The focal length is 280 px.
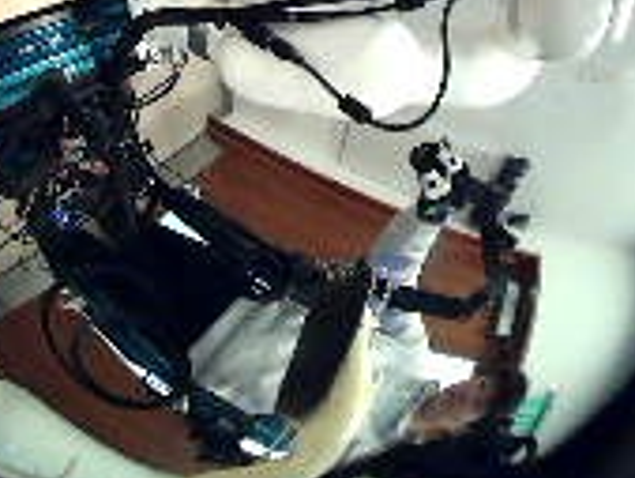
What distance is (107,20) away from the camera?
10.27 inches

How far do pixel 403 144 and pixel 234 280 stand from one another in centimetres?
98.4

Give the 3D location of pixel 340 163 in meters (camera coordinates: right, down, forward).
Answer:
(0.129, -0.407, 1.658)

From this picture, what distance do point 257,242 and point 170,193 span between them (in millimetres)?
266

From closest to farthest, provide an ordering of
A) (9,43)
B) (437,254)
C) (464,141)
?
(9,43), (464,141), (437,254)

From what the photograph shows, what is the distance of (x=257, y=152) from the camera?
1.758 meters

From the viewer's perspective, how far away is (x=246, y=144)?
1.749 meters

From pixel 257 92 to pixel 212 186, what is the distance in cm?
159.9

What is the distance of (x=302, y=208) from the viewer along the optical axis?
5.828ft

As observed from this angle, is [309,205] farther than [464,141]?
Yes

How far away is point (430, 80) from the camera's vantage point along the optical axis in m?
0.212

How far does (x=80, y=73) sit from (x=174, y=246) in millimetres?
573

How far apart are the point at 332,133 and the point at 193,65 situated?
86.6 cm

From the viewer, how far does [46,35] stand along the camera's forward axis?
0.690ft

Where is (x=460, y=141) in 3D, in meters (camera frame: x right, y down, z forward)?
(0.630, -0.340, 1.216)

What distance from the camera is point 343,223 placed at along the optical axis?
1.768m

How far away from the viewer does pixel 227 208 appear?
66.45 inches

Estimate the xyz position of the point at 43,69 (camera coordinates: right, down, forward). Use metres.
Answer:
(-0.381, -0.165, 0.243)

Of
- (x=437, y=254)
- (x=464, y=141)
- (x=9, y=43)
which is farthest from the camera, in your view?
(x=437, y=254)

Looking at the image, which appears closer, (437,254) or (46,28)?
(46,28)

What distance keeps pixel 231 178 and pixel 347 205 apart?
0.713m

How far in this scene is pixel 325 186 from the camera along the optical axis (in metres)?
1.757
